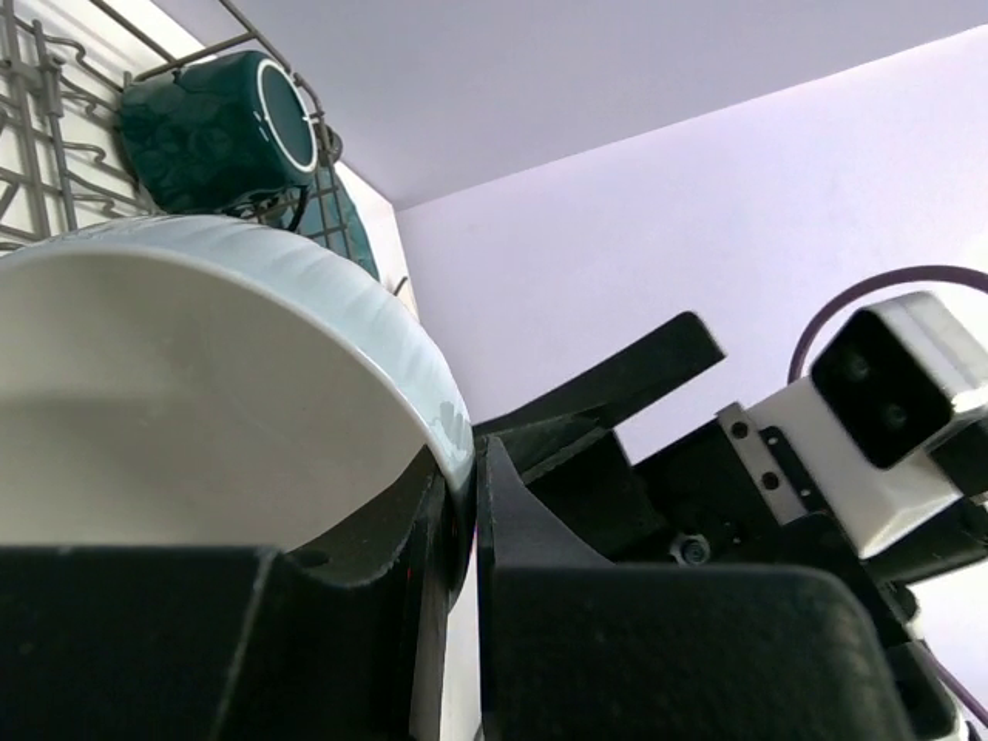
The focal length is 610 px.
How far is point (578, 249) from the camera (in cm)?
91.2
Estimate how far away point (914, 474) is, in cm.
18.7
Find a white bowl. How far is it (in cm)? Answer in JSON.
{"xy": [213, 382], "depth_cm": 14.8}
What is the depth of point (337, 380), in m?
0.141
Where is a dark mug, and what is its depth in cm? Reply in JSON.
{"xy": [218, 138], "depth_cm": 34.9}
